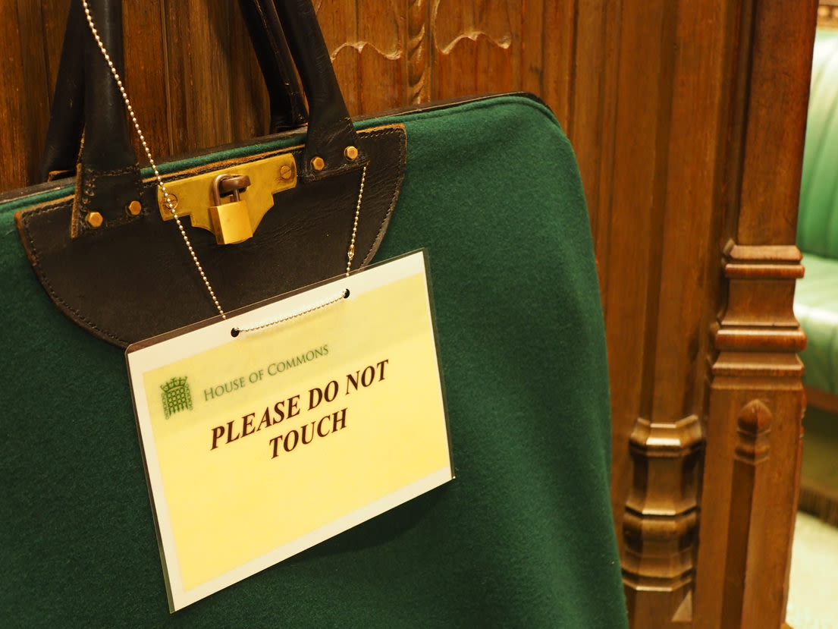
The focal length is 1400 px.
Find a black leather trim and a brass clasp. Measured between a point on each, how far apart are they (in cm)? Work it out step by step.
Black leather trim: at (240, 276), depth ≈ 87.7 cm
Brass clasp: at (233, 184), depth ≈ 85.4 cm
Difference across the image ≈ 5.5 cm
Depth difference = 87.7 - 85.4 = 2.3 cm
Distance = sqrt(difference across the image^2 + depth difference^2) = sqrt(5.5^2 + 2.3^2) = 6.0 cm
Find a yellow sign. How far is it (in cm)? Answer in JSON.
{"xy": [290, 423], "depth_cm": 90.1}
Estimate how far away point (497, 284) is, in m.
1.00
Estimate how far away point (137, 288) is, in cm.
84.4
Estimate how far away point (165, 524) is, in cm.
86.5
